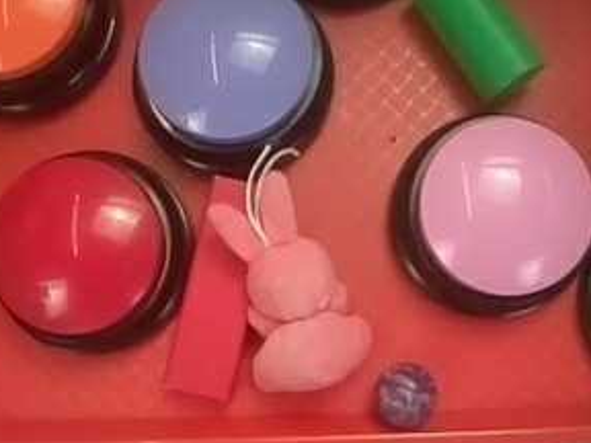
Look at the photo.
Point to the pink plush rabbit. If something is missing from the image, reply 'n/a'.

(x=290, y=296)

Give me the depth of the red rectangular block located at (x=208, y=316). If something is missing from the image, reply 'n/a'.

approx. 28.7 cm

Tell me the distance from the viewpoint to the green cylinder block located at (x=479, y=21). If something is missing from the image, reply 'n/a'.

approx. 28.9 cm

